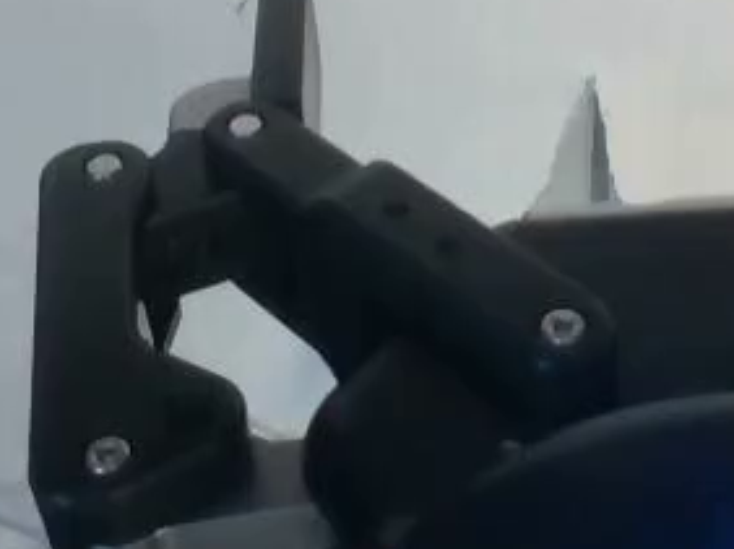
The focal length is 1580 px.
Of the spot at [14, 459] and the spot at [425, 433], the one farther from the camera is the spot at [14, 459].
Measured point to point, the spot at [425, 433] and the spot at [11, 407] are 29.8 inches apart.
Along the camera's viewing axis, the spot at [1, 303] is 31.8 inches out.
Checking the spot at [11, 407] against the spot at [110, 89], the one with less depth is the spot at [110, 89].
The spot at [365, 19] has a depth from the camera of 26.2 inches.
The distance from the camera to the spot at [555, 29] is 26.4 inches.
